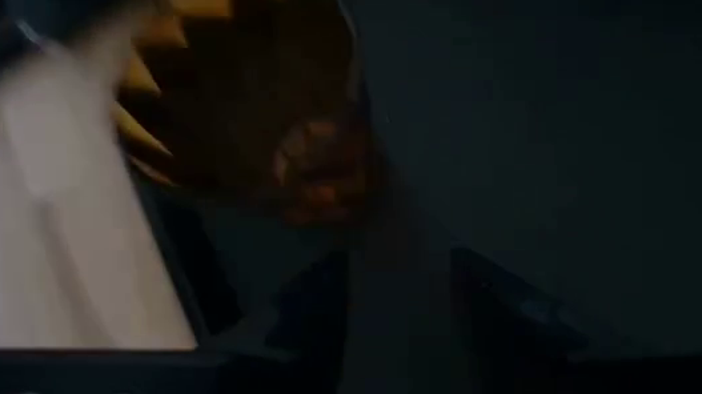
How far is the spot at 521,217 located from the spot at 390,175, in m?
About 0.070 m apart.

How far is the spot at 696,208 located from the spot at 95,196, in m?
About 0.331 m apart.

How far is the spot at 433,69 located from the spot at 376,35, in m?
About 0.042 m apart.

